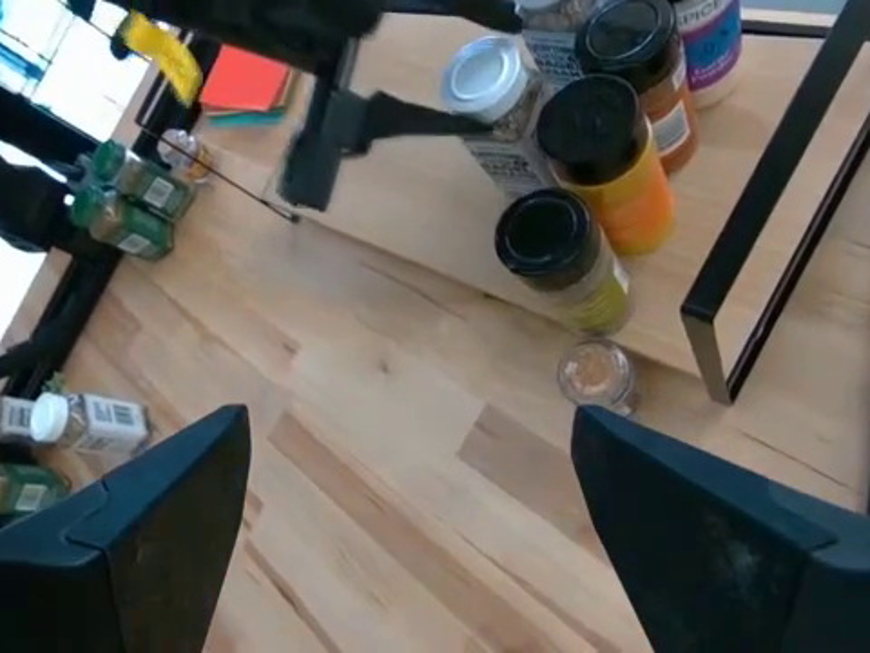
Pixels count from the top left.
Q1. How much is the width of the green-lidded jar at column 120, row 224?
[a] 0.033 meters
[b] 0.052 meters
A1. b

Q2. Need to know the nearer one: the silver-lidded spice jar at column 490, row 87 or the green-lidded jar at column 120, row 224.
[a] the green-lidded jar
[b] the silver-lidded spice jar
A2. b

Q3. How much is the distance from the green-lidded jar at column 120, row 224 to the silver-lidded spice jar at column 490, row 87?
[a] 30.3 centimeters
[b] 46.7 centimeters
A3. b

